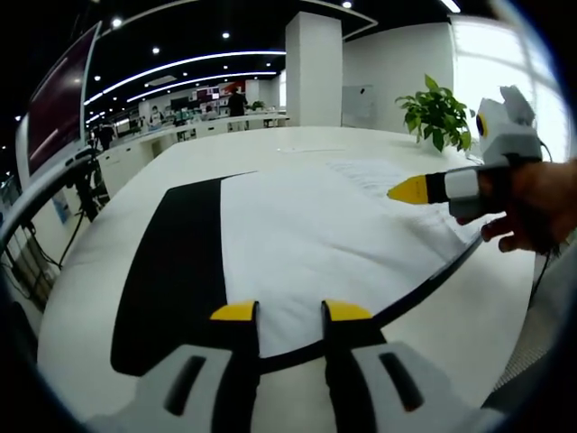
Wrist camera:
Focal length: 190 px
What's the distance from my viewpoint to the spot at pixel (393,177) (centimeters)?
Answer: 31.3 centimeters
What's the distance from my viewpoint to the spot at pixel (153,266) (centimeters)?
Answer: 14.9 centimeters
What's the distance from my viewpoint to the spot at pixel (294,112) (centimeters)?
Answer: 262.9 centimeters
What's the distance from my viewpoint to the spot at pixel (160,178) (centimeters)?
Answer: 37.2 centimeters
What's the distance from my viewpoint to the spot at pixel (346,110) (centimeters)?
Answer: 318.1 centimeters
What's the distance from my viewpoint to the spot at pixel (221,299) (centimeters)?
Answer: 12.6 centimeters
